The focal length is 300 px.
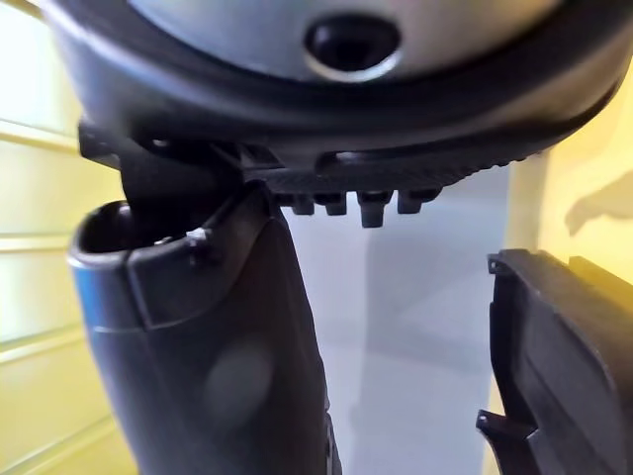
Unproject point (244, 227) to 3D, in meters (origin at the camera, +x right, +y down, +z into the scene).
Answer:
(-0.018, -0.003, 0.068)

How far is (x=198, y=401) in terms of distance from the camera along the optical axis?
7.7 cm

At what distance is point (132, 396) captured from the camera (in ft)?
0.178

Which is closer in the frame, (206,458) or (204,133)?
(204,133)

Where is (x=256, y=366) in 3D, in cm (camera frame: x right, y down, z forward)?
(-1.5, 2.8, 6.8)

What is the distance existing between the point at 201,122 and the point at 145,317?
0.043 meters

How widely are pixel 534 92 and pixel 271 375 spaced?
0.083m

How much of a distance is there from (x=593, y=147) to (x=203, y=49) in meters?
0.091

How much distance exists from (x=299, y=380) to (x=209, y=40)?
3.25 inches

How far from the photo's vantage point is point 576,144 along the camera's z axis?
0.247ft

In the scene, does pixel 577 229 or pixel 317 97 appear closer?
pixel 317 97

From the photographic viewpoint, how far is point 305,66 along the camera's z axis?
5.6 centimetres

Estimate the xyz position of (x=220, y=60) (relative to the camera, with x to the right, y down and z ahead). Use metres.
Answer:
(-0.021, -0.038, 0.063)

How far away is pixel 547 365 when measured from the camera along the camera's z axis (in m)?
0.072

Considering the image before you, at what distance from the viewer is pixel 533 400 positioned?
8.1cm

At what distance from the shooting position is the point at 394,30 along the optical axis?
1.99 inches

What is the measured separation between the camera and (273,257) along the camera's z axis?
0.082m

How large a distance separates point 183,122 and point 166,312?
0.043 meters

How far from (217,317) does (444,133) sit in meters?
0.066

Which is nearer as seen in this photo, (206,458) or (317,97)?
(317,97)

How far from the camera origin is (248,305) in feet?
0.241
